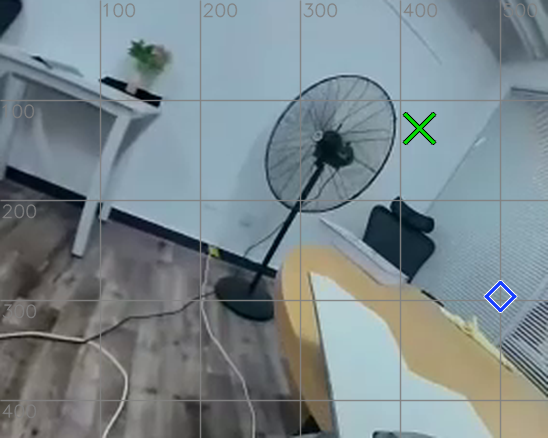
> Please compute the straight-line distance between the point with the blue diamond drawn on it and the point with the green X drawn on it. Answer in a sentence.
The actual distance between the point with the blue diamond drawn on it and the point with the green X drawn on it is close to 1.38 meters.
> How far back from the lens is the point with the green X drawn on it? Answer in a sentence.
From the viewpoint of this photo, the point with the green X drawn on it is 2.04 meters away.
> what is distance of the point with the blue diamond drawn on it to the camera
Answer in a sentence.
The distance between the camera and the point with the blue diamond drawn on it comes out to 1.25 meters.
